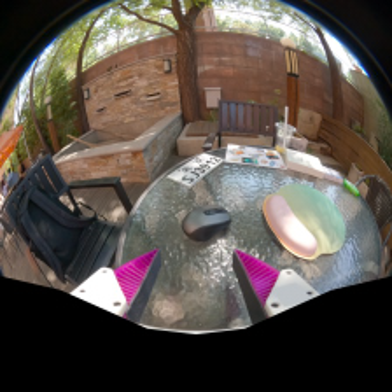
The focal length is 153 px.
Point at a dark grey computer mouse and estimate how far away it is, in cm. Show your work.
Location: (207, 223)
Endpoints: (182, 224), (228, 224)
Size in pixels = 228 − 182 = 46 px
Real size ≈ 8.1 cm
Depth = focal length × real size / size in pixels = 153 × 8.1 / 46 = 26.9 cm
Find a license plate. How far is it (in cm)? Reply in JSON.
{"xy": [193, 168], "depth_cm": 44.8}
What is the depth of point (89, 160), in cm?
158.4
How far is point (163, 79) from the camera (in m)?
2.343
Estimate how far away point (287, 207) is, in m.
0.277
